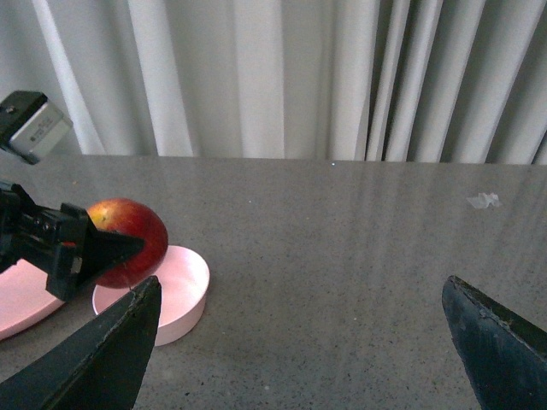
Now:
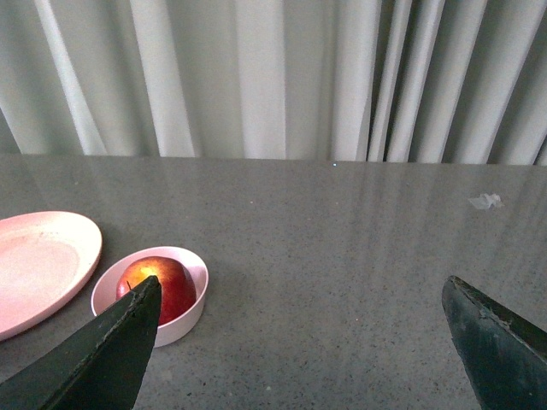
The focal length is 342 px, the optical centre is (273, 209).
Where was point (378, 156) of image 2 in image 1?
[376, 155]
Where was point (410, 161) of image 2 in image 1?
[409, 161]
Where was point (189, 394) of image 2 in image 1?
[187, 393]
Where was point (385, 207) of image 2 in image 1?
[383, 206]
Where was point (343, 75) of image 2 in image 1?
[341, 74]
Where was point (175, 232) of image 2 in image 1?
[173, 232]
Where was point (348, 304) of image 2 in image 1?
[346, 303]
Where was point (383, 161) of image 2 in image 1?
[381, 160]
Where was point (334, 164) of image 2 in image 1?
[333, 163]
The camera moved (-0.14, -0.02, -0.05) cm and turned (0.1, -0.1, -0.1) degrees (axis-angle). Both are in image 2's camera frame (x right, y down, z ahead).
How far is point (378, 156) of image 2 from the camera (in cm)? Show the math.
Match in image 1: (376, 155)
Lens distortion: small
With the camera's turn undone = (376, 155) rotated by (-0.1, 0.1, 0.1) degrees = (377, 156)
Shift in x = 377 - 378 = -1 px, too small to triangulate
Estimated depth ≈ 70.0 cm
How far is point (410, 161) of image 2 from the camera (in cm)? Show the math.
Match in image 1: (409, 161)
Lens distortion: small
With the camera's turn undone = (409, 161) rotated by (-0.1, 0.1, 0.1) degrees = (410, 162)
Shift in y = 162 - 161 = 1 px, too small to triangulate
Estimated depth ≈ 72.3 cm
